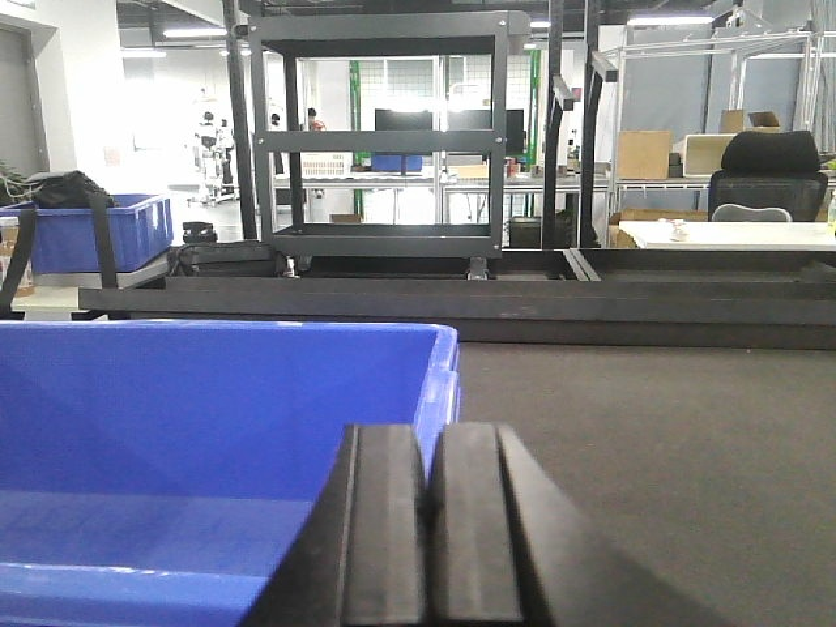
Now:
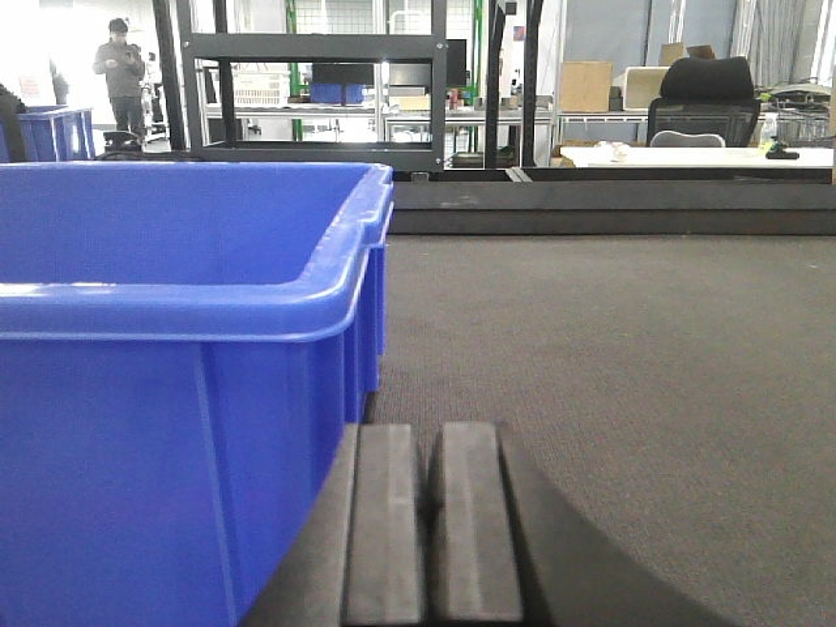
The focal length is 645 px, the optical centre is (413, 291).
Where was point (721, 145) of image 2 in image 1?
[788, 220]
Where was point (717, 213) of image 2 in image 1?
[784, 327]
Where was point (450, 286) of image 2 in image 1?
[510, 412]
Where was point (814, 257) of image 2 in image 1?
out of view
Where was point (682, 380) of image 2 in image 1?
[750, 550]
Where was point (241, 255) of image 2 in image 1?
[314, 407]
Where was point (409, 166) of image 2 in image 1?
[467, 251]
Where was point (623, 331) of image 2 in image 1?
[688, 479]
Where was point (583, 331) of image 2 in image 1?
[646, 477]
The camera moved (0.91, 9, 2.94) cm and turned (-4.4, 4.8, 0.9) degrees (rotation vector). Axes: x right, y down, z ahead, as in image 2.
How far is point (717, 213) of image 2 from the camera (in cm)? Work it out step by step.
Match in image 1: (784, 327)
Lens distortion: small
Without the rotation = (784, 327) rotated by (4.4, -4.8, -0.9) degrees = (715, 272)
Parallax in y = 272 - 213 = 59 px
Pixels from centre = 272 - 291 = -19 px
Depth = (focal length * move down - pixels from centre * move ahead) / parallax = (645 * 9 - (-19) * 2.94) / 59 = (5805 - (-55.86)) / 59 = 5860.86 / 59 = 99.3 cm
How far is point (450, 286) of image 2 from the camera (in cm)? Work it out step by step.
Match in image 1: (510, 412)
Lens distortion: small
Without the rotation = (510, 412) rotated by (4.4, -4.8, -0.9) degrees = (456, 359)
Parallax in y = 359 - 286 = 73 px
Pixels from centre = 359 - 291 = 68 px
Depth = (focal length * move down - pixels from centre * move ahead) / parallax = (645 * 9 - 68 * 2.94) / 73 = (5805 - 199.92) / 73 = 5605.08 / 73 = 76.8 cm
